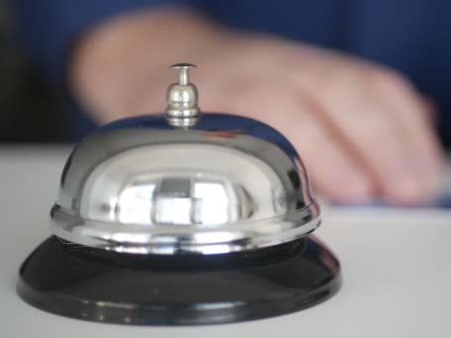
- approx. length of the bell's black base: 9 cm
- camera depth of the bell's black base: 33 cm
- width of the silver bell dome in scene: 7 cm
